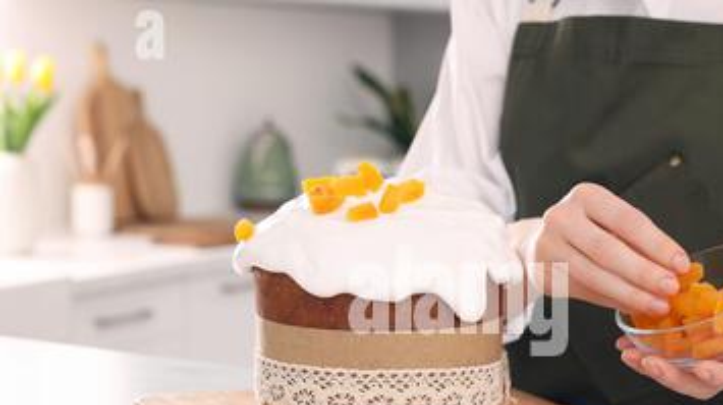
> How far off is the lace ribbon at [383, 391] from whoever took this picture in meters?
1.38 m
> I'd like to know which is nearer the camera: the easter cake at [379, 316] or the surface at [605, 106].
the easter cake at [379, 316]
> The lace ribbon at [383, 391] to the easter cake at [379, 316], how far in meters?
0.05 m
> Tell me whether the surface at [644, 176] is closer to the camera than the surface at [662, 296]. True or false?
false
> Can you estimate how far the surface at [404, 397] is from the surface at [644, 176] in meters?
0.52 m
